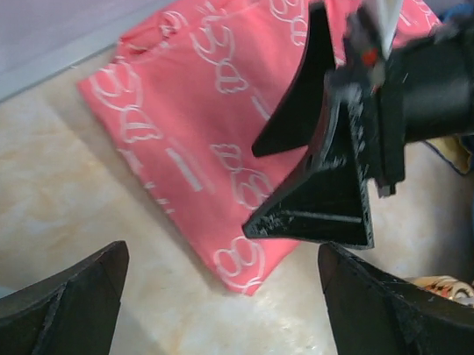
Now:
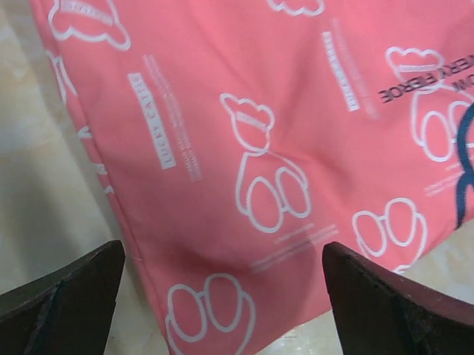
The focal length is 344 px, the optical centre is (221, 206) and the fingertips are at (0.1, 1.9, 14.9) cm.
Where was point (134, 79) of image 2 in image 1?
[169, 151]
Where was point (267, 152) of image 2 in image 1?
[242, 169]
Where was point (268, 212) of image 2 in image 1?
[252, 199]
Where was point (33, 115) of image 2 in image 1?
[107, 183]
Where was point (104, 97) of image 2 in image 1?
[158, 164]
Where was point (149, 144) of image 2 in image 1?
[186, 181]
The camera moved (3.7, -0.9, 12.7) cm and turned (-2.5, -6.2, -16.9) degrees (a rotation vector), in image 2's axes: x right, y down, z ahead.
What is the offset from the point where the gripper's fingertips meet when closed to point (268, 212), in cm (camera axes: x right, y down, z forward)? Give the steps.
Match in image 1: (252, 199)
Lens distortion: small
Corrected for the turn = (252, 199) rotated by (2.5, 6.2, 16.9) degrees = (293, 199)
Shift in x = 293 - 268 = 25 px
Pixels from centre = 293 - 221 = 72 px
Depth = (focal length * move right - pixels from centre * move ahead) / shift = (344 * 3.7 - 72 * 12.7) / 25 = (1272.8 - 914.4) / 25 = 358.4 / 25 = 14.3 cm
Right of the camera = (x - centre x) * depth / focal length = (268 - 221) * 14.3 / 344 = 2.0 cm
Down from the camera = (y - centre y) * depth / focal length = (212 - 206) * 14.3 / 344 = 0.2 cm
From the fingertips = (right, down, depth) - fingertips = (2.0, 0.2, 14.3) - (0.1, 1.9, 14.9) = (1.9, -1.7, -0.6) cm
If I closed now, would that point be between the fingertips? maybe
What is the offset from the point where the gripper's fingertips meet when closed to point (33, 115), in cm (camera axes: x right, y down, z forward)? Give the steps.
Match in image 1: (107, 183)
Lens distortion: small
Corrected for the turn = (107, 183) rotated by (2.5, 6.2, 16.9) degrees = (159, 143)
Shift in x = 159 - 33 = 126 px
Pixels from centre = 159 - 221 = -62 px
Depth = (focal length * move right - pixels from centre * move ahead) / shift = (344 * 3.7 - (-62) * 12.7) / 126 = (1272.8 - (-787.4)) / 126 = 2060.2 / 126 = 16.4 cm
Right of the camera = (x - centre x) * depth / focal length = (33 - 221) * 16.4 / 344 = -9.0 cm
Down from the camera = (y - centre y) * depth / focal length = (115 - 206) * 16.4 / 344 = -4.3 cm
From the fingertips = (right, down, depth) - fingertips = (-9.0, -4.3, 16.4) - (0.1, 1.9, 14.9) = (-9.1, -6.2, 1.5) cm
If I closed now, would that point be between the fingertips? no
